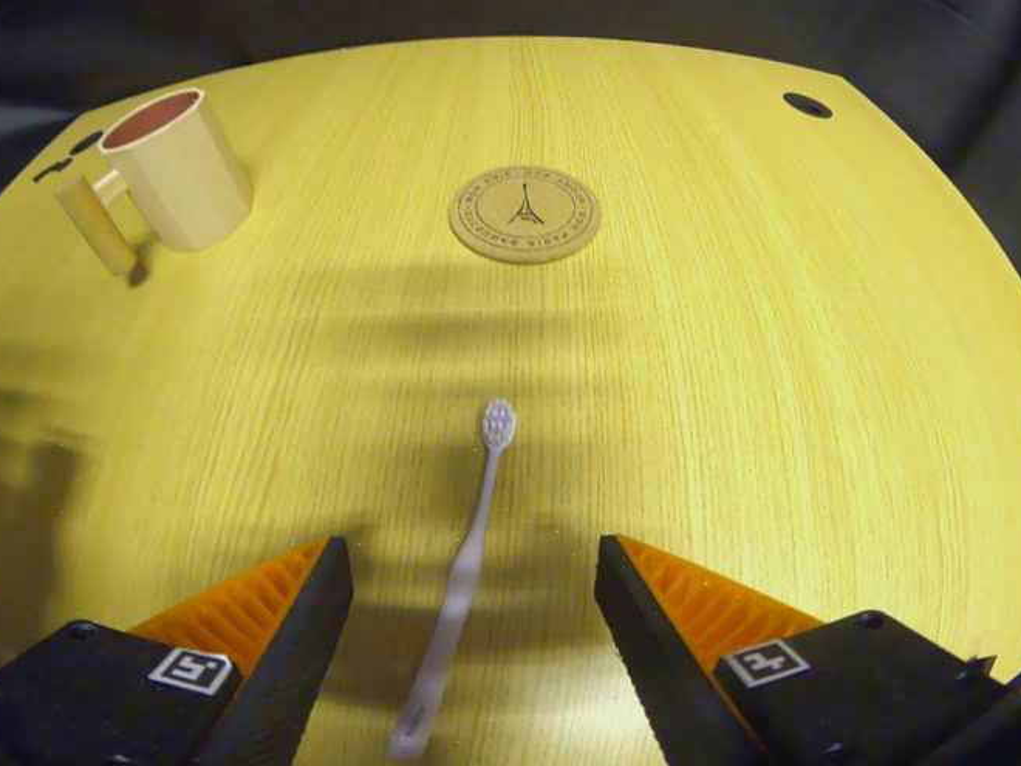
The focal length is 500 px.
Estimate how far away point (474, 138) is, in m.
0.345
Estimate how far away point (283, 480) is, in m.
0.205
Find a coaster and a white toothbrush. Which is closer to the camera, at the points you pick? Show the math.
Coaster: pixel (526, 206), depth ≈ 29.0 cm
White toothbrush: pixel (498, 418), depth ≈ 21.1 cm
Comparison: 21.1 < 29.0
Closer: white toothbrush
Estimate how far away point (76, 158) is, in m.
0.449
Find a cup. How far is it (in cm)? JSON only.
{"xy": [175, 167], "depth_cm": 25.4}
